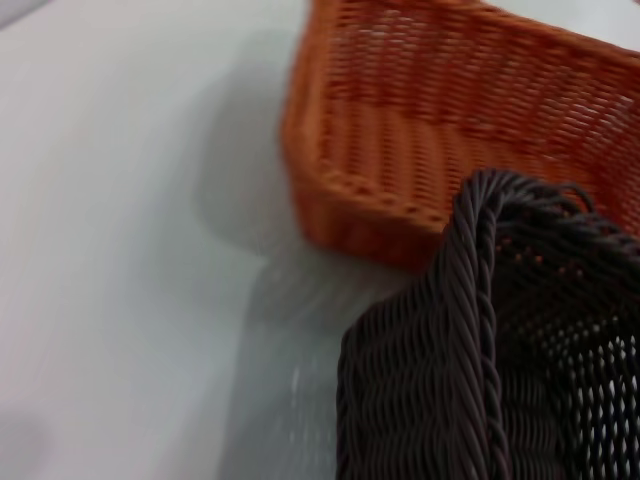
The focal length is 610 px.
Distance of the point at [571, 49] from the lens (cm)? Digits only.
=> 46.2
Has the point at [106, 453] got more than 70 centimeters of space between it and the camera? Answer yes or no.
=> No
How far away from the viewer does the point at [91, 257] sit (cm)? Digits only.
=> 36.4
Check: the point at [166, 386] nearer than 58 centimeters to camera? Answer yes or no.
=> Yes
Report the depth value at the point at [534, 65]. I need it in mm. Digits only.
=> 472
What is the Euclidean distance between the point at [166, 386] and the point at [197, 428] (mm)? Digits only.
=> 28
